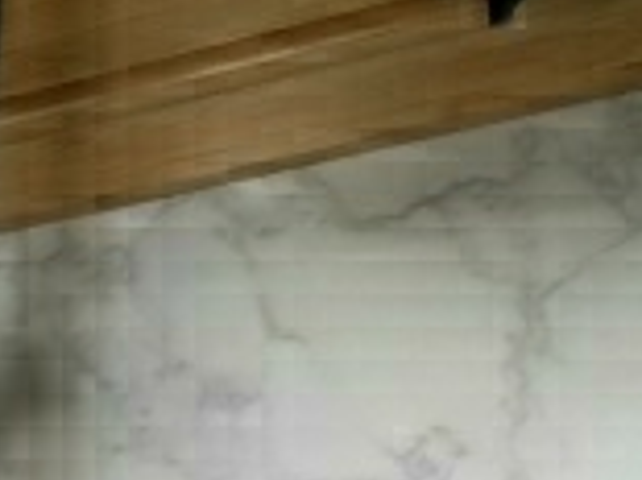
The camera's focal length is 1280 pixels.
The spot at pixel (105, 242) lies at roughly 268 mm from the camera.
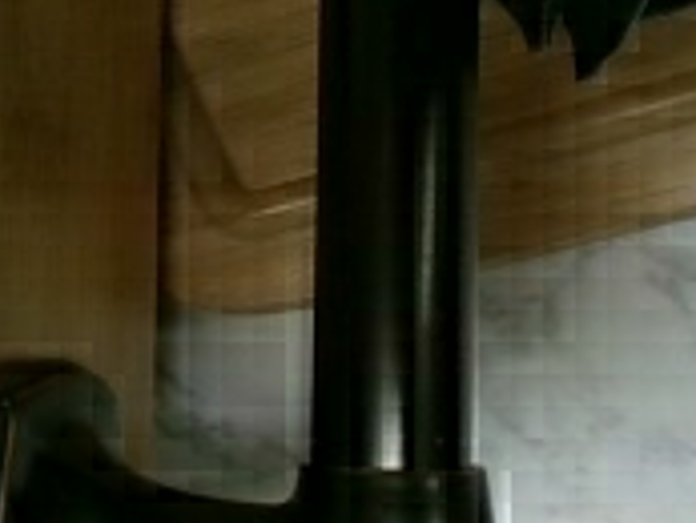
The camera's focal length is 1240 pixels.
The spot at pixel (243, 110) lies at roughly 241 mm from the camera.
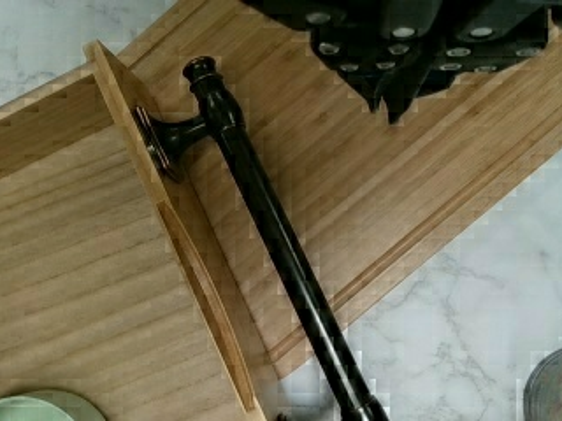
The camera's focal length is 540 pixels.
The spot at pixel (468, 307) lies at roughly 430 mm from the camera.
